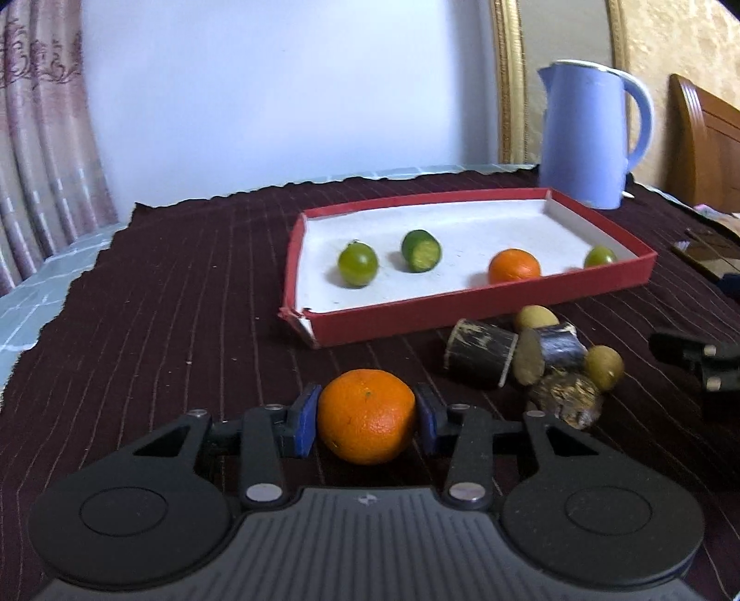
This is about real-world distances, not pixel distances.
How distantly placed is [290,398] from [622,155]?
1.923ft

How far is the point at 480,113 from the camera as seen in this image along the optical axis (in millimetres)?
798

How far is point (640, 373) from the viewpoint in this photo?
0.565 feet

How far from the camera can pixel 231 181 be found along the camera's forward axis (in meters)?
0.917

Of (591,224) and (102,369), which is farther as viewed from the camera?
(591,224)

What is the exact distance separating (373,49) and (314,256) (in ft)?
2.374

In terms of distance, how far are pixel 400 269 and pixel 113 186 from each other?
1130mm

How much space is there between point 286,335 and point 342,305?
5.0cm

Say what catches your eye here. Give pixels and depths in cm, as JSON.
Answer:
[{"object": "small green fruit", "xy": [600, 257], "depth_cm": 24.5}, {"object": "cut green fruit", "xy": [421, 251], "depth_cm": 29.0}, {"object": "red tray", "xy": [481, 303], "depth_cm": 22.5}, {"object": "green tomato", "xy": [357, 264], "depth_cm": 27.5}, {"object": "orange tangerine", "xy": [366, 414], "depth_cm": 12.2}, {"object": "cloth", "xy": [162, 301], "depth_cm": 30.6}]

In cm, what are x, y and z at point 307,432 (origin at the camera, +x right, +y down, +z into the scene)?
(-2.0, 4.3, 11.3)

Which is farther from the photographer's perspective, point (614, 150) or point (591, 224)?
point (614, 150)

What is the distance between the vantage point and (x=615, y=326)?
216 mm

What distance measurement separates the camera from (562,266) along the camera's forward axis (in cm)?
29.0

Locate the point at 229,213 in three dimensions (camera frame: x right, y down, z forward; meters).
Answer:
(-0.224, -0.152, 0.516)

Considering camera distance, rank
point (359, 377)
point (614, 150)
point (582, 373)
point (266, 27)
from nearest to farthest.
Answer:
point (359, 377) → point (582, 373) → point (614, 150) → point (266, 27)

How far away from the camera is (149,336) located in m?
0.256

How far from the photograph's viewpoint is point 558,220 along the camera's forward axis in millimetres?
377

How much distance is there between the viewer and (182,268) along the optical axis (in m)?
0.362
